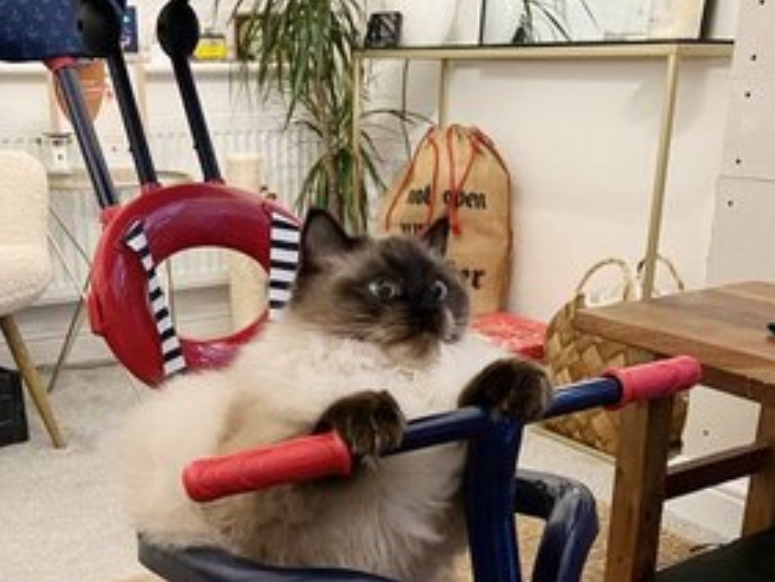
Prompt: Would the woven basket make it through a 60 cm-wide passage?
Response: yes

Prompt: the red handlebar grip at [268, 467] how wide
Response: 2.6 cm

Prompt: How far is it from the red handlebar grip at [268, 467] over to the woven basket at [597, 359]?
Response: 166.5 cm

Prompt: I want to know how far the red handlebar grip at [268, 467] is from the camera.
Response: 83.9 cm

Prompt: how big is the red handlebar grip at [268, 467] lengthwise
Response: 10.3 cm

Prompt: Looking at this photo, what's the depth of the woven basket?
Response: 242.1 cm

